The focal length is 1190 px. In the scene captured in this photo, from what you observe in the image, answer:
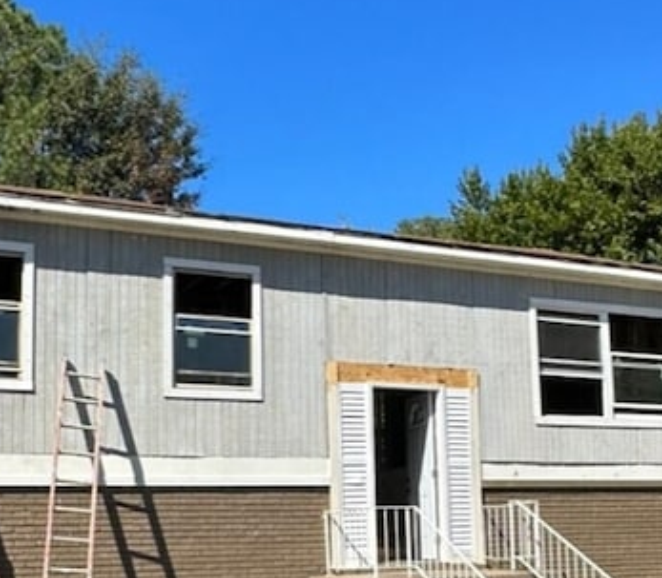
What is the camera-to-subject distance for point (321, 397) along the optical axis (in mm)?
13330

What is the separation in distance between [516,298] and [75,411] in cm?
577

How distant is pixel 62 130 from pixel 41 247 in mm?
19127

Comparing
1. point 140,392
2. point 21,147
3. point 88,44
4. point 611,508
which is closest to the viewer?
point 140,392

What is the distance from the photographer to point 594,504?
581 inches

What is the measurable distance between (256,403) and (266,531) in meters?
1.37

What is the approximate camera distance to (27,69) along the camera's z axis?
28282 mm

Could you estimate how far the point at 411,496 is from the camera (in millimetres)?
14483

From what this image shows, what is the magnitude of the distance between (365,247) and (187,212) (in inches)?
85.2

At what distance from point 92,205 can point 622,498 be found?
7.62m

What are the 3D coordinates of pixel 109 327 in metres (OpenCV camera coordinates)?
(-2.26, 0.39, 12.23)

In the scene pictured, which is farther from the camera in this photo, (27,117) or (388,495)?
(27,117)

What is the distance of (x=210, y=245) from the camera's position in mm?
12904

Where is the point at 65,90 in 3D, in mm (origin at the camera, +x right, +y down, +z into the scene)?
(-6600, -4940, 29905)

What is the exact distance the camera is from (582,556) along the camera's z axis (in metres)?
13.6

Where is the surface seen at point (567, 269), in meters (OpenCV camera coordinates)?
(2.99, -0.24, 14.93)

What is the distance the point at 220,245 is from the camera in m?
13.0

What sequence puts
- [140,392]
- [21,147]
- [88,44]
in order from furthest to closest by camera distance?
[88,44], [21,147], [140,392]

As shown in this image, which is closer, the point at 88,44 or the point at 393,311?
the point at 393,311

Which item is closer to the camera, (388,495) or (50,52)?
(388,495)

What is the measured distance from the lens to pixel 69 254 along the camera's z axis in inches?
478

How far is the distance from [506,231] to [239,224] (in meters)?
15.1

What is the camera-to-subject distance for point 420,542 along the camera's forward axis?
45.7ft
